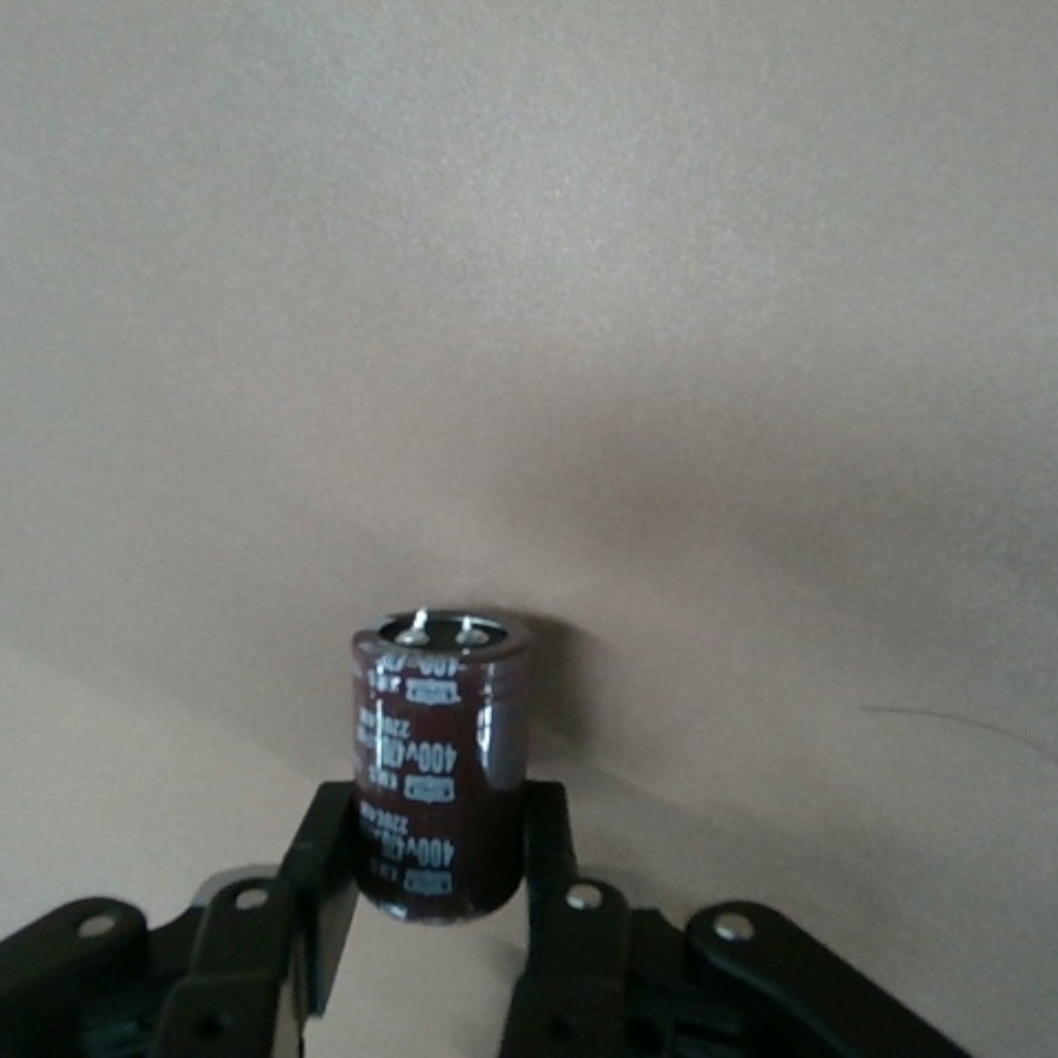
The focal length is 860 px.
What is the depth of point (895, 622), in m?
0.145
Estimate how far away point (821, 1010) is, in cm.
9.4
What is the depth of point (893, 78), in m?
0.128
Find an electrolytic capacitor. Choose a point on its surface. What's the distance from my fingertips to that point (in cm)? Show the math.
Where the fingertips would meet: pixel (438, 861), depth ≈ 16.4 cm
Electrolytic capacitor: pixel (437, 763), depth ≈ 13.6 cm
Ahead = object depth − fingertip depth = 13.6 − 16.4 = -2.8 cm
Right of the fingertips ≈ 0.2 cm
Down from the fingertips ≈ -2.6 cm
Total distance = √(ahead² + right² + down²) = √((-2.8)² + 0.2² + (-2.6)²) = 3.8 cm
